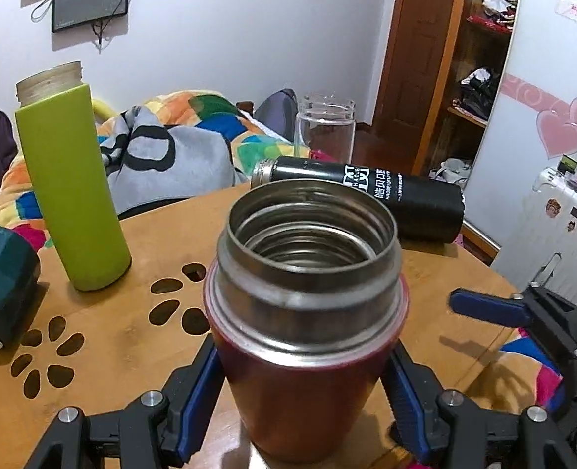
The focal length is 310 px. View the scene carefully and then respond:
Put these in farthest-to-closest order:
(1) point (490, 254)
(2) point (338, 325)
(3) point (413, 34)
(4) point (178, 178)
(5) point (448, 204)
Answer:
(3) point (413, 34) → (1) point (490, 254) → (4) point (178, 178) → (5) point (448, 204) → (2) point (338, 325)

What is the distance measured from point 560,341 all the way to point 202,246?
291 millimetres

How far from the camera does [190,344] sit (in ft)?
0.62

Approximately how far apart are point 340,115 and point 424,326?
0.23 meters

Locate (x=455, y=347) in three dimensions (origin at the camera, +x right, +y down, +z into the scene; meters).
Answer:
(0.126, 0.084, 0.194)

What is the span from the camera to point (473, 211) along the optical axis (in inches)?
52.99

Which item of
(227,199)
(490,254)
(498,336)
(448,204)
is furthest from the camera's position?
(490,254)

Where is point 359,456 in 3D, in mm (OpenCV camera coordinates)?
(37, 120, 130)

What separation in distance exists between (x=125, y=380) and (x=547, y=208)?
1.01 m

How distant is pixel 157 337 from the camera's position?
19.2 cm

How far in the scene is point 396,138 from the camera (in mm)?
2344

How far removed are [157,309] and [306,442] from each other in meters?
0.16

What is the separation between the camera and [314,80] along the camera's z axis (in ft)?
6.63

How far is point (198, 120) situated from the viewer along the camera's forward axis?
83.1 centimetres

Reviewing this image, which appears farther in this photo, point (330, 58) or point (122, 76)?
point (330, 58)

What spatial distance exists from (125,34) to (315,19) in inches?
48.18

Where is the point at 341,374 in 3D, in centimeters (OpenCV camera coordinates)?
(1.3, 3.3, 6.6)

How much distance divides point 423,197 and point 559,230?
75.1cm

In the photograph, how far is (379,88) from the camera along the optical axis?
2308mm

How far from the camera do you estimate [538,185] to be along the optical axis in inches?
25.96

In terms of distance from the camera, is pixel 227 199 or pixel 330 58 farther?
pixel 330 58

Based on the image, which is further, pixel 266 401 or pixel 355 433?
pixel 355 433

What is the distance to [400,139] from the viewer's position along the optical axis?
2322 mm
